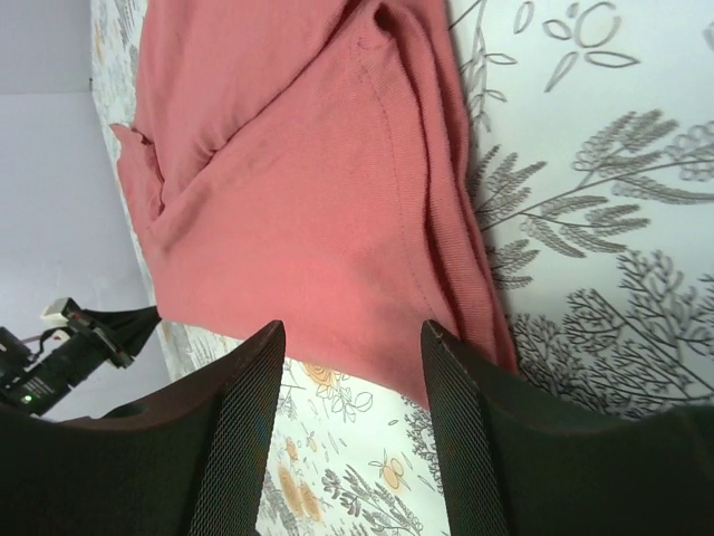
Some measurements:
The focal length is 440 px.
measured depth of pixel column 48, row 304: 0.815 meters
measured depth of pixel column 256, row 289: 0.278 meters
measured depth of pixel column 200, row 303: 0.410 meters
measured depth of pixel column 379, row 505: 0.219 meters
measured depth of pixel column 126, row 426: 0.058 meters
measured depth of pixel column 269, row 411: 0.120 meters
